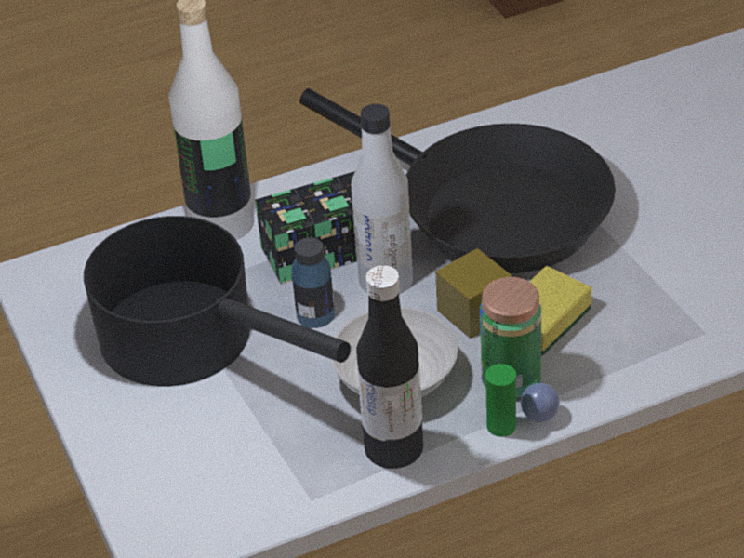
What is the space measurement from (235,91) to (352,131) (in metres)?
0.210

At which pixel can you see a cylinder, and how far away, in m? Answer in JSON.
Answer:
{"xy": [500, 400], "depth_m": 1.878}

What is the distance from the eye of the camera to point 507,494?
3.032m

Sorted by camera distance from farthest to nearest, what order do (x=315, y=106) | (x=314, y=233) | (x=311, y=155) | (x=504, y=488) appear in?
(x=311, y=155) > (x=504, y=488) > (x=315, y=106) > (x=314, y=233)

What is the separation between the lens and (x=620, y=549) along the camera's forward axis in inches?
115.56

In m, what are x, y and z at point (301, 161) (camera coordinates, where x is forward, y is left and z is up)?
(3.702, 0.137, 0.230)

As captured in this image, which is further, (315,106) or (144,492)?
(315,106)

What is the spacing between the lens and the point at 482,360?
6.366 feet

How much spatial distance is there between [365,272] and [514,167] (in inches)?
10.62

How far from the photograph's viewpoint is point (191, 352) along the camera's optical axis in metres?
1.963

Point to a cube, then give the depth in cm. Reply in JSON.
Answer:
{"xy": [465, 289], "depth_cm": 199.5}

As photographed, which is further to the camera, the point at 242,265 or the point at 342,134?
the point at 342,134

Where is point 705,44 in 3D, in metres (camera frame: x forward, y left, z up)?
(2.401, -0.423, 0.298)

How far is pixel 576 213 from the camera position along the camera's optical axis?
7.088ft

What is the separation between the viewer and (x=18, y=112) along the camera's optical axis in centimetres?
387.2

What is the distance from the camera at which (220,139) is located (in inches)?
81.30

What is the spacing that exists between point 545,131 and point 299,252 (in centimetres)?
38.6

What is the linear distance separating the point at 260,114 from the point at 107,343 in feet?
6.168

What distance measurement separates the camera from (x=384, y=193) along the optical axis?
6.507 feet
